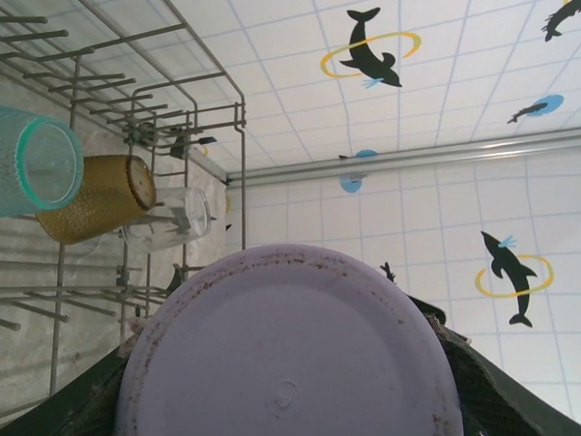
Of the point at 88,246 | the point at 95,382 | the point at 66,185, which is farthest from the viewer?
the point at 88,246

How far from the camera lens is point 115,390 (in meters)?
0.071

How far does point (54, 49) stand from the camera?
0.398 metres

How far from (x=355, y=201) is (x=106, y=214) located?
59.8 cm

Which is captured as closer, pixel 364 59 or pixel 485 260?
pixel 364 59

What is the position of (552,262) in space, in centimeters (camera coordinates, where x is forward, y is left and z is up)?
(70.9, -48.9, -8.3)

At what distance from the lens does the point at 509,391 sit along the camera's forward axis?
63 millimetres

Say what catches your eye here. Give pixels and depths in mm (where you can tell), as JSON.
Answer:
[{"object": "clear cup", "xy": [170, 219]}, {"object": "teal cup", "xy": [24, 166], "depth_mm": 197}, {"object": "amber cup", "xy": [101, 200], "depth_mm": 301}, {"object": "rack", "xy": [199, 108]}]

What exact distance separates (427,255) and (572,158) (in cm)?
33.1

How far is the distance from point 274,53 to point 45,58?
0.255m

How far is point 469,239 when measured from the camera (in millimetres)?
755

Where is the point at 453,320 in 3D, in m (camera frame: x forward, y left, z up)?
(0.733, -0.315, -0.197)

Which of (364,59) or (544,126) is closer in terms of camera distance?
(364,59)

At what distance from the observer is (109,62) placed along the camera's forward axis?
1.523 feet

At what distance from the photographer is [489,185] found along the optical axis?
76.4cm

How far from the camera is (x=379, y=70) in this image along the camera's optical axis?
0.524 meters

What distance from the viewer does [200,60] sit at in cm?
48.6

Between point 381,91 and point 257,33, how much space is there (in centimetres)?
22.4
